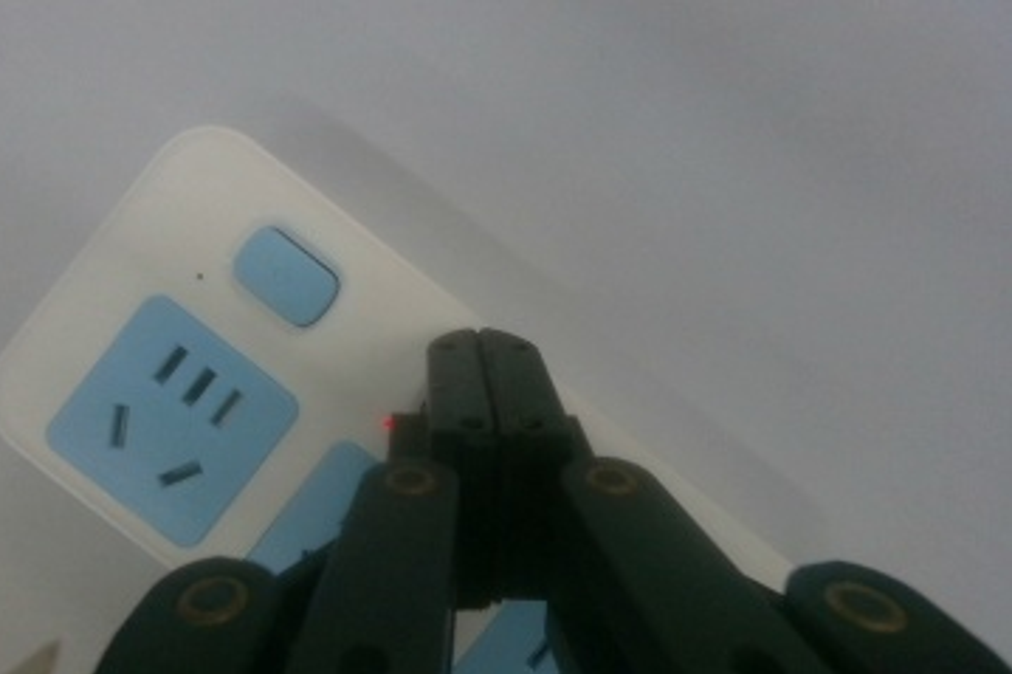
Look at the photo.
Next: overall length of the light blue switch button at (280, 272). A rough figure will do.
18 mm

Not the length, the width: how wide is the light blue switch button at (280, 272)? A rough figure will do.
12 mm

what's the real distance the power strip at (210, 365) to the light blue switch button at (280, 272)
1: 34 mm
2: 21 mm
2

